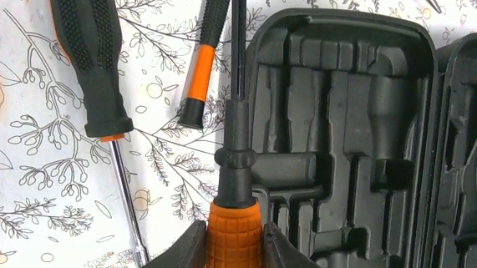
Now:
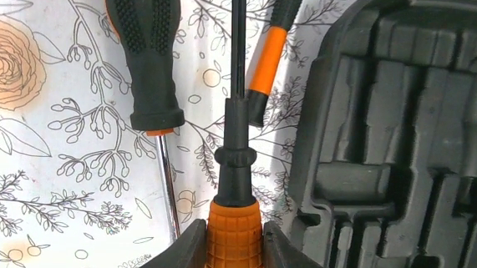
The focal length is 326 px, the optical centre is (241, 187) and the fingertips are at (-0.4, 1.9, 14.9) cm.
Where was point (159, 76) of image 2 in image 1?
[107, 89]
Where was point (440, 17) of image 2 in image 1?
[337, 32]
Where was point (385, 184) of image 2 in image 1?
[313, 170]
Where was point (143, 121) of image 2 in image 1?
[96, 129]
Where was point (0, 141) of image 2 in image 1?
out of view
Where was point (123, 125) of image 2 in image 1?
[78, 136]
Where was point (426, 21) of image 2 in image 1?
[327, 35]
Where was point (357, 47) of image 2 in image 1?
[274, 58]
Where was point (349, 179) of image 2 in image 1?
[283, 168]
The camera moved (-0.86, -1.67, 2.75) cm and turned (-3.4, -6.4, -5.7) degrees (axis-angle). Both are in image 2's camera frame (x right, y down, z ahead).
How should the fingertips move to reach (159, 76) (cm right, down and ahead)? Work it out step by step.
In image 1: (107, 89)
Lens distortion: small
With the camera's turn undone = (107, 89) rotated by (3.4, 6.4, 5.7) degrees = (157, 61)
Parallax in y = 61 − 76 = -15 px
Pixels from centre = 61 − 187 = -126 px
Depth = (focal length × move down − pixels from centre × move ahead) / parallax = (326 × (-1.67) − (-126) × 2.75) / (-15) = (-544.42 − (-346.5)) / (-15) = -197.92 / (-15) = 13.2 cm
Right of the camera = (x − centre x) × depth / focal length = (159 − 241) × 13.2 / 326 = -3.3 cm
Down from the camera = (y − centre y) × depth / focal length = (76 − 187) × 13.2 / 326 = -4.5 cm
From the fingertips = (right, down, depth) − fingertips = (-3.3, -4.5, 13.2) − (-0.4, 1.9, 14.9) = (-2.9, -6.4, -1.7) cm
Between the fingers? no
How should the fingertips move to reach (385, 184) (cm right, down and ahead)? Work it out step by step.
In image 1: (313, 170)
Lens distortion: small
With the camera's turn undone = (313, 170) rotated by (3.4, 6.4, 5.7) degrees = (355, 159)
Parallax in x = 355 − 385 = -30 px
Pixels from centre = 355 − 241 = 114 px
Depth = (focal length × move right − pixels from centre × move ahead) / parallax = (326 × (-0.86) − 114 × 2.75) / (-30) = (-280.36 − 313.5) / (-30) = -593.86 / (-30) = 19.8 cm
Right of the camera = (x − centre x) × depth / focal length = (385 − 241) × 19.8 / 326 = 8.7 cm
Down from the camera = (y − centre y) × depth / focal length = (184 − 187) × 19.8 / 326 = -0.2 cm
From the fingertips = (right, down, depth) − fingertips = (8.7, -0.2, 19.8) − (-0.4, 1.9, 14.9) = (9.1, -2.1, 4.9) cm
Between the fingers? no
